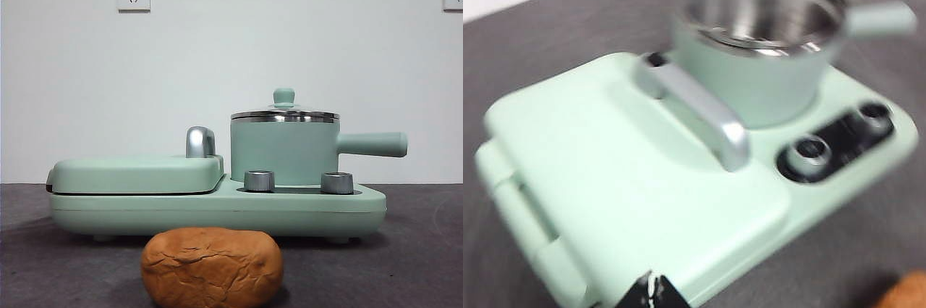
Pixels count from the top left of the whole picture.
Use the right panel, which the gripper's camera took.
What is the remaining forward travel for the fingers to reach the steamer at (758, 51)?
0.254 m
